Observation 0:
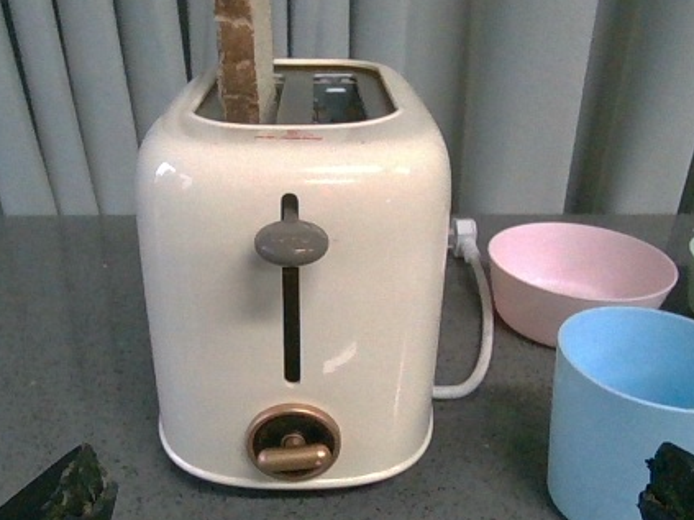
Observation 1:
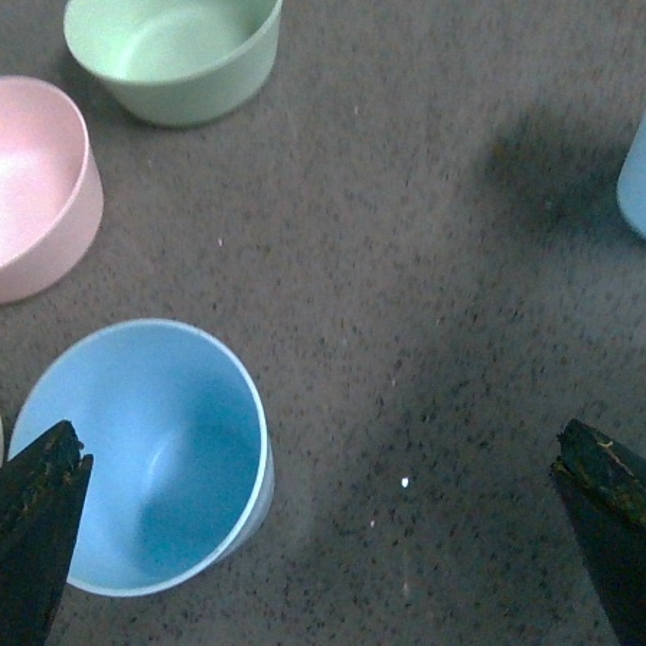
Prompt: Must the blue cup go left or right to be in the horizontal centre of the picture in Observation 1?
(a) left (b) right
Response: (b) right

